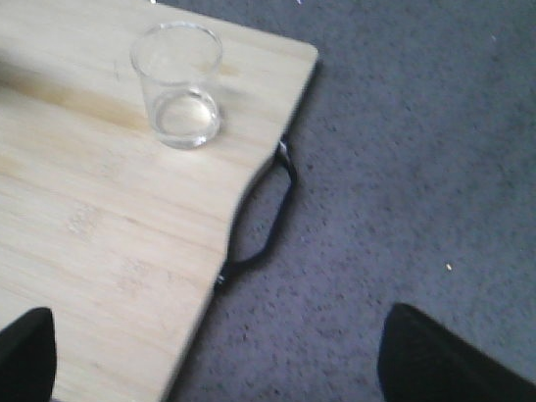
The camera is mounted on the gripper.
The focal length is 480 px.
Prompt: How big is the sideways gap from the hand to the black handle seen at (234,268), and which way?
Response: right: 6 mm

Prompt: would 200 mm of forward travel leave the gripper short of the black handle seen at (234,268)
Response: no

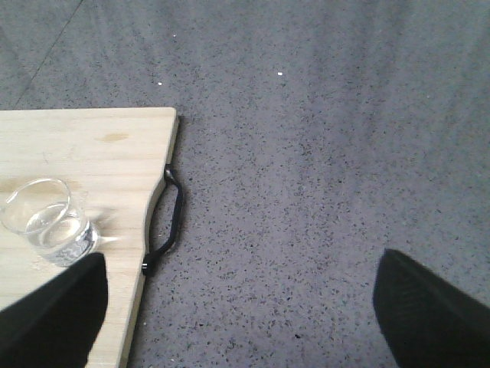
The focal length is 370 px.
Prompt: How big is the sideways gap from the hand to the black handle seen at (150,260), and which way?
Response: left: 79 mm

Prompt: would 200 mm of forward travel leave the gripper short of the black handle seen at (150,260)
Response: no

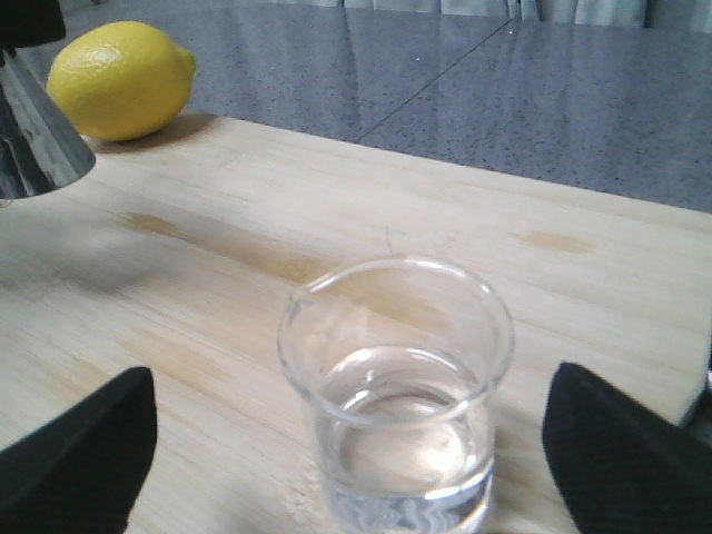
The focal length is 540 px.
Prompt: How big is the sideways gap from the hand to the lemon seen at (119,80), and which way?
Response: left: 133 mm

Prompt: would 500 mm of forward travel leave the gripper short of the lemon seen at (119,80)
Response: no

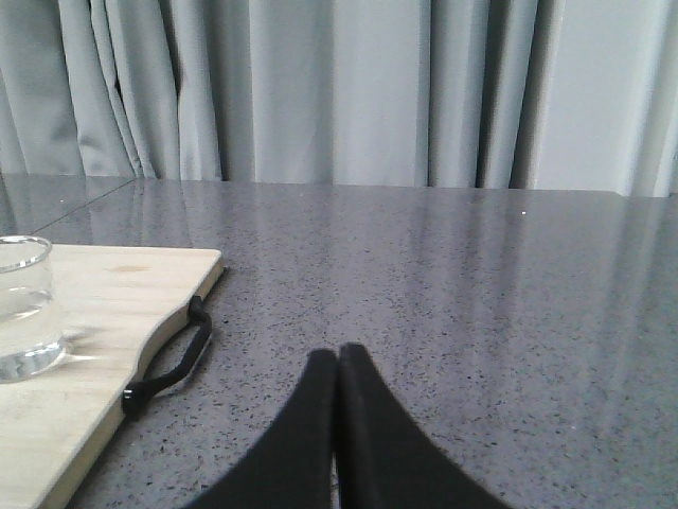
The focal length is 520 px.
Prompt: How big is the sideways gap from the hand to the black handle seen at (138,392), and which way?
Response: left: 101 mm

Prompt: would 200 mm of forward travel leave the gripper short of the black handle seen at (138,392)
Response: no

